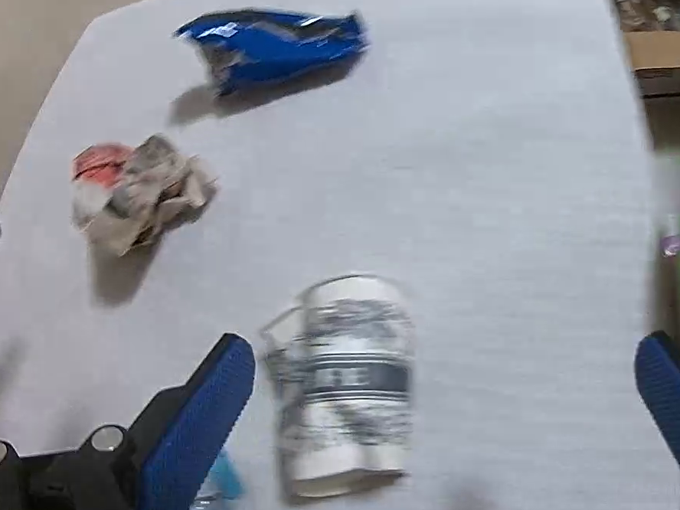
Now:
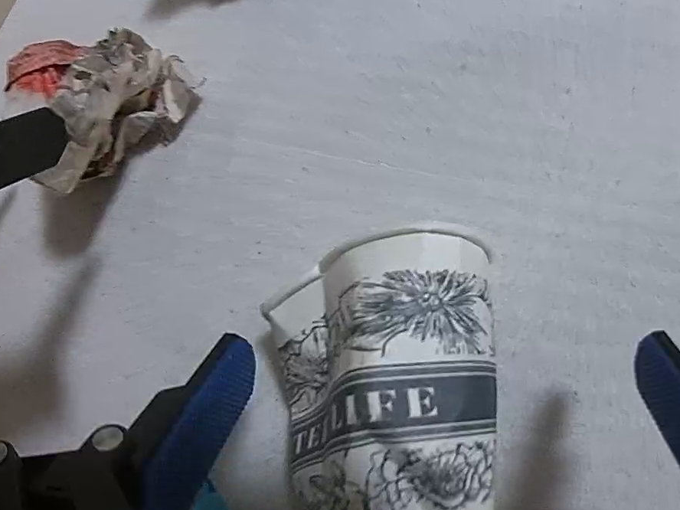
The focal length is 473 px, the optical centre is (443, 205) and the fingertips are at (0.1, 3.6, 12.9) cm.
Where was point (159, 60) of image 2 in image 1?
[184, 160]
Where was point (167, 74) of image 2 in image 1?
[191, 170]
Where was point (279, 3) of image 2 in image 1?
[269, 116]
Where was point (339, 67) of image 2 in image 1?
[314, 167]
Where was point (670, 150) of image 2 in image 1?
[553, 217]
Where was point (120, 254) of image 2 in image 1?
[158, 302]
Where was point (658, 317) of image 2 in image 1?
[548, 351]
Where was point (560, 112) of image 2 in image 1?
[473, 193]
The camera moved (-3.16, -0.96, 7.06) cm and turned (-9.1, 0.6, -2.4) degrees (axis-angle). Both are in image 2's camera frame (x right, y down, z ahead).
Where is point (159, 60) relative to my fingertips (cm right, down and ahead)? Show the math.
Same point in image 1: (184, 160)
Lens distortion: too large to triangulate
Depth by eye: about 16.8 cm
Right of the camera: about -12.1 cm
Down from the camera: about -6.1 cm
Offset = (right, down, depth) - fingertips = (-12.1, -6.1, 16.8) - (0.1, 3.6, 12.9) = (-12.2, -9.7, 3.9) cm
Is that point where the fingertips would close? no
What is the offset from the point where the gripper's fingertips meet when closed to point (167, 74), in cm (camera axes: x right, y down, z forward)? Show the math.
Same point in image 1: (191, 170)
Lens distortion: too large to triangulate
Depth by eye: about 17.2 cm
Right of the camera: about -11.8 cm
Down from the camera: about -5.6 cm
Offset = (right, down, depth) - fingertips = (-11.8, -5.6, 17.2) - (0.1, 3.6, 12.9) = (-11.9, -9.2, 4.3) cm
Is that point where the fingertips would close? no
